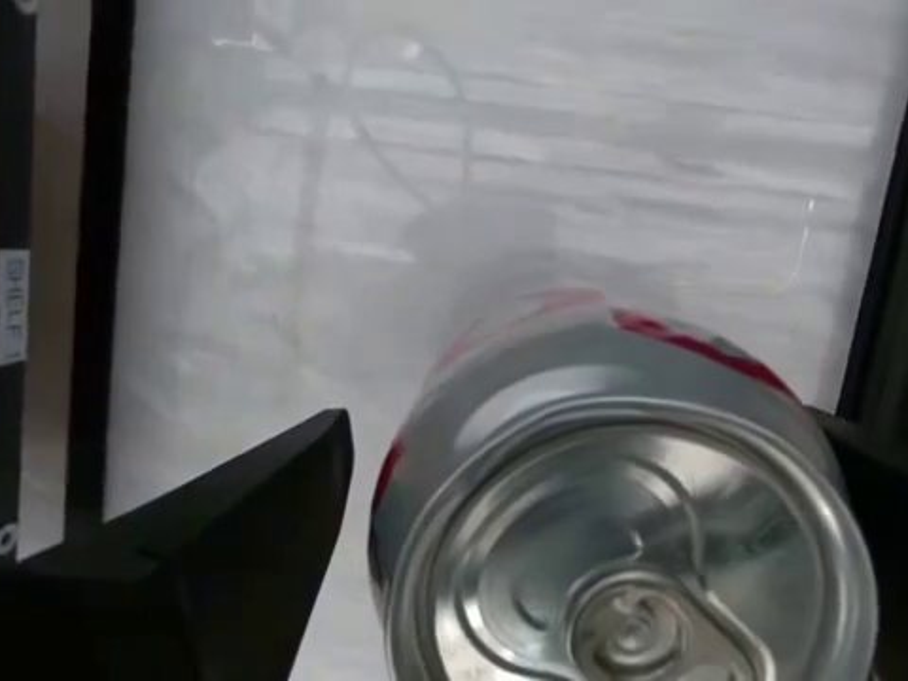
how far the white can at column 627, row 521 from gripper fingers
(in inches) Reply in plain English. Straight-line range from the fingertips to the white can at column 627, row 521: 1.3 in.
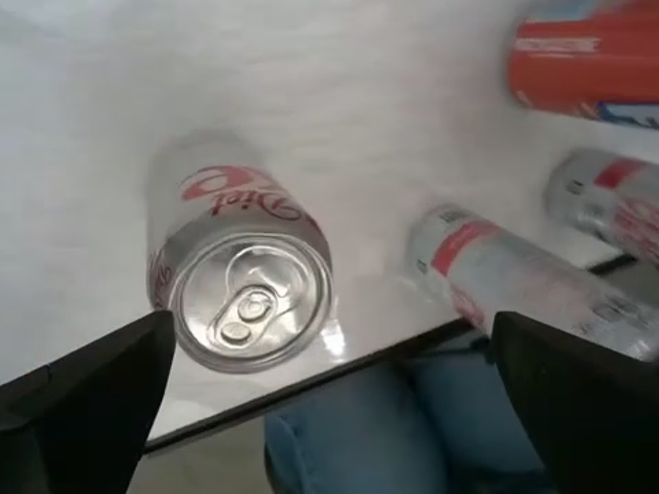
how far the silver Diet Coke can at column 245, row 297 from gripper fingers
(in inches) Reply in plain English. Straight-line range from the fingertips to the silver Diet Coke can at column 245, row 297: 1.3 in.
